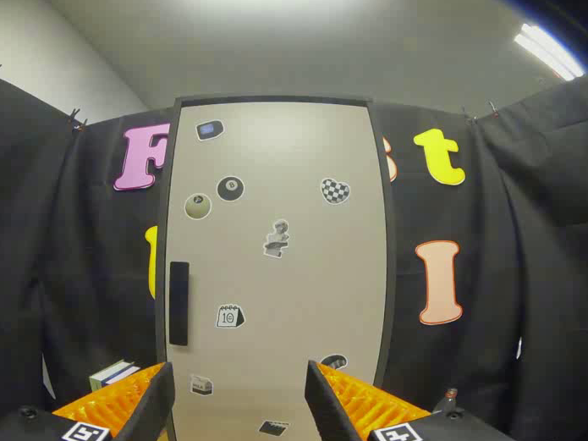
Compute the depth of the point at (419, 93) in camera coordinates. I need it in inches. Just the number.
91.9

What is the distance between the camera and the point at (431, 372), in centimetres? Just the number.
69.8

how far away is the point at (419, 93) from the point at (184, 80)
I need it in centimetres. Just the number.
234.0

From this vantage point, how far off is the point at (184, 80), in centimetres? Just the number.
236.7

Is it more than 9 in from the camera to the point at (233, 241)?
Yep.

